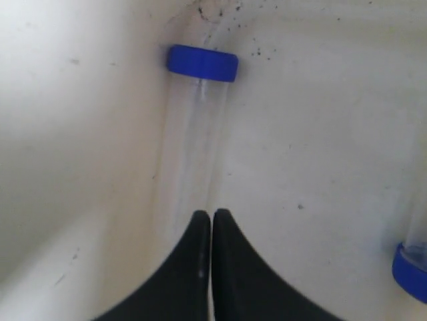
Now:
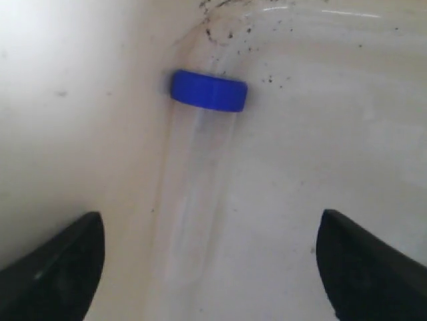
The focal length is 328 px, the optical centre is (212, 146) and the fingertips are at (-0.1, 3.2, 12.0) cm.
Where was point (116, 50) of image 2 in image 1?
[119, 23]
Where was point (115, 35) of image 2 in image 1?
[117, 9]
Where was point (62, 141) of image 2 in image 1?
[76, 105]
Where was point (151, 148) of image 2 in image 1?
[152, 116]
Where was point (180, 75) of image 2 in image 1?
[176, 49]
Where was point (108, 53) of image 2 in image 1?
[112, 25]
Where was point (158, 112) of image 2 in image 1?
[157, 83]
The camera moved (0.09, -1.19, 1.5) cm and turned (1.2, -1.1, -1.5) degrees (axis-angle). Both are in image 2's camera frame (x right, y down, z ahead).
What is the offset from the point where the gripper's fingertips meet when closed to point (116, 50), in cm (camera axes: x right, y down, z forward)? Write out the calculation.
Same point in image 1: (119, 23)
Lens distortion: small
Corrected for the turn = (119, 23) rotated by (-1.2, 1.1, 1.5) degrees = (130, 29)
Disparity in y = 29 - 50 = -21 px
Pixels from centre = 29 - 146 = -117 px
Depth = (focal length * move down - pixels from centre * move ahead) / disparity = (328 * (-1.19) - (-117) * 1.5) / (-21) = (-390.32 - (-175.5)) / (-21) = -214.82 / (-21) = 10.2 cm
Right of the camera = (x - centre x) * depth / focal length = (116 - 212) * 10.2 / 328 = -3.0 cm
Down from the camera = (y - centre y) * depth / focal length = (50 - 146) * 10.2 / 328 = -3.0 cm
From the fingertips = (right, down, depth) - fingertips = (-3.0, -3.0, 10.2) - (-0.1, 3.2, 12.0) = (-2.9, -6.2, -1.8) cm
If I closed now, would that point be between the fingertips? no
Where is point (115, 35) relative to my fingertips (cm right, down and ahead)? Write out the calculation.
Same point in image 1: (117, 9)
Lens distortion: small, but the point shifts too little to triangulate reliably
Depth: about 10.6 cm
Right of the camera = (x - centre x) * depth / focal length = (115 - 212) * 10.6 / 328 = -3.1 cm
Down from the camera = (y - centre y) * depth / focal length = (35 - 146) * 10.6 / 328 = -3.6 cm
From the fingertips = (right, down, depth) - fingertips = (-3.1, -3.6, 10.6) - (-0.1, 3.2, 12.0) = (-3.0, -6.8, -1.4) cm
If I closed now, would that point be between the fingertips? no
